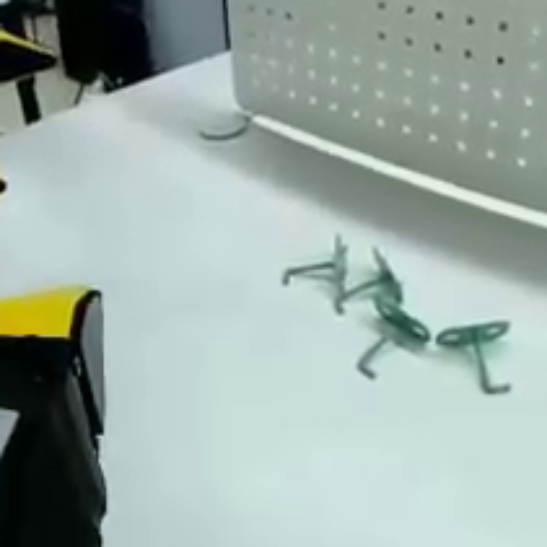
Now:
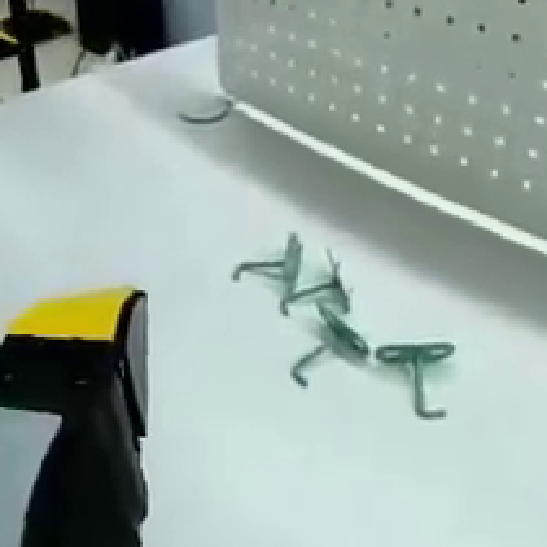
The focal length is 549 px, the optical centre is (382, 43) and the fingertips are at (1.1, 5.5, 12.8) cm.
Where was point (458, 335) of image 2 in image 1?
[511, 314]
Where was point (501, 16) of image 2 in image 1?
[513, 14]
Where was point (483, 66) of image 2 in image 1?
[503, 62]
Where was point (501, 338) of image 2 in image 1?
out of view
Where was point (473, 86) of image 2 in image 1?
[495, 83]
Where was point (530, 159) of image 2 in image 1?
out of view
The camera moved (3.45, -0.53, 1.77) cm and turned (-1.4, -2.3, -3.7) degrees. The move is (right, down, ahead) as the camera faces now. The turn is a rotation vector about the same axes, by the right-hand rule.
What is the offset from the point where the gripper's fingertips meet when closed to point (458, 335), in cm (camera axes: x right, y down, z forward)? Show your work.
In image 1: (511, 314)
Lens distortion: too large to triangulate
Depth ≈ 29.3 cm
Right of the camera ≈ 4.6 cm
Down from the camera ≈ 17.5 cm
From the fingertips = (right, down, depth) - fingertips = (4.6, 17.5, 29.3) - (1.1, 5.5, 12.8) = (3.5, 12.0, 16.5) cm
Between the fingers? no
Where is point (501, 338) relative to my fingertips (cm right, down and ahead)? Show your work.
In image 1: out of view, so can't triangulate
Depth ≈ 29.1 cm
Right of the camera ≈ 7.2 cm
Down from the camera ≈ 17.8 cm
From the fingertips = (right, down, depth) - fingertips = (7.2, 17.8, 29.1) - (1.1, 5.5, 12.8) = (6.1, 12.3, 16.3) cm
Between the fingers? no
